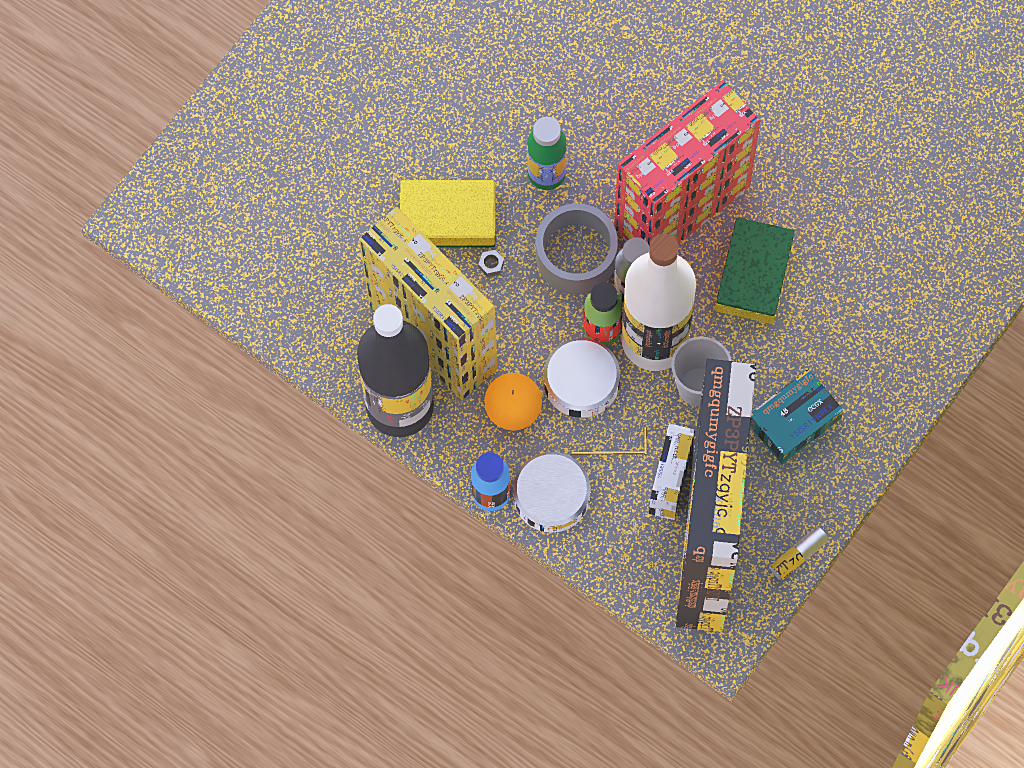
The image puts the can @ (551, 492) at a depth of 3.7 m.
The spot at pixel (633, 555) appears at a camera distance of 3.7 m.
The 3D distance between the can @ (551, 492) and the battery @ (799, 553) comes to 0.3 m.
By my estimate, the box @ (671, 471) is 3.7 m from the camera.
